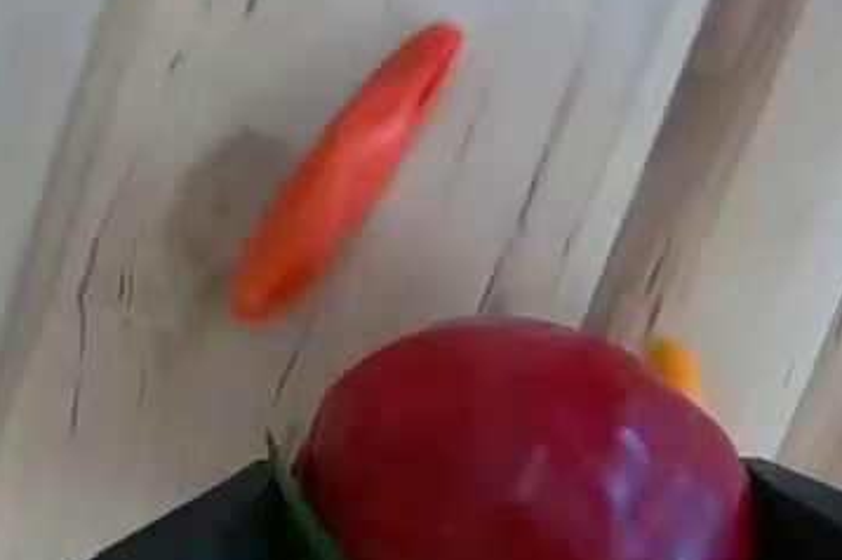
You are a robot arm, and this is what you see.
Prompt: To push the thin orange pepper seen at (x=344, y=168) closer to the round red fruit seen at (x=506, y=551), which way in the camera image should the gripper shove it, left or right?
1) left
2) right
Response: 2)

Prompt: When the thin orange pepper seen at (x=344, y=168) and the round red fruit seen at (x=506, y=551) are slid together sideways, which edge of the round red fruit seen at (x=506, y=551) makes contact, right or left?
1) right
2) left
Response: 2)

